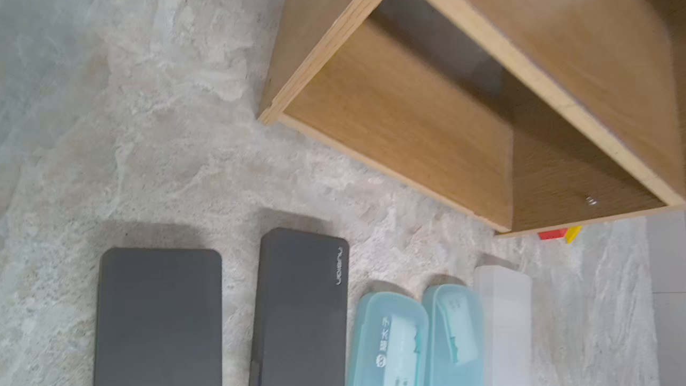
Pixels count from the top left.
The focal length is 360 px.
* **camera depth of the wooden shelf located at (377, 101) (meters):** 0.329
